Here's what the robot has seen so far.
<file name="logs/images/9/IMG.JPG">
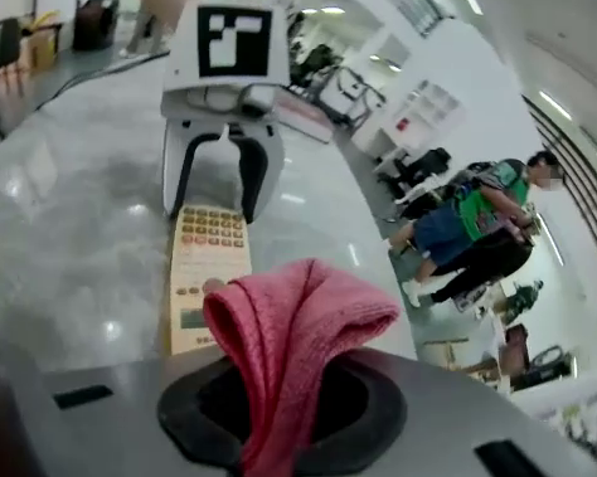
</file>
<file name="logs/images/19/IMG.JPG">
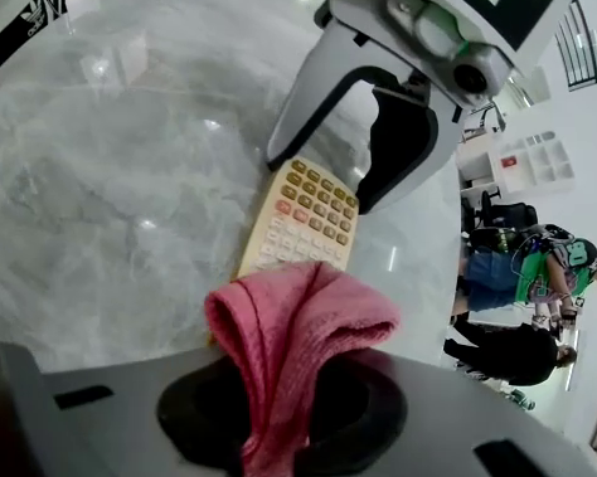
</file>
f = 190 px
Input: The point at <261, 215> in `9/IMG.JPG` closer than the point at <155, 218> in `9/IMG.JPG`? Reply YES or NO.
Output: NO.
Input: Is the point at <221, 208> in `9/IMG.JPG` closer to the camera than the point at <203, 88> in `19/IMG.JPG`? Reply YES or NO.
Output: NO.
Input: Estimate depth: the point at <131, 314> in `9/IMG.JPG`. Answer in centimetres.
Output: 11
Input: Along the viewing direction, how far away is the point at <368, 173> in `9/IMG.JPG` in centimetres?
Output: 295
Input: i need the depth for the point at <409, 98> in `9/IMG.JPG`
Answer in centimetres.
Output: 281
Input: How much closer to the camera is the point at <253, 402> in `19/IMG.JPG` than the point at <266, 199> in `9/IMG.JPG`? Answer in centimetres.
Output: 15
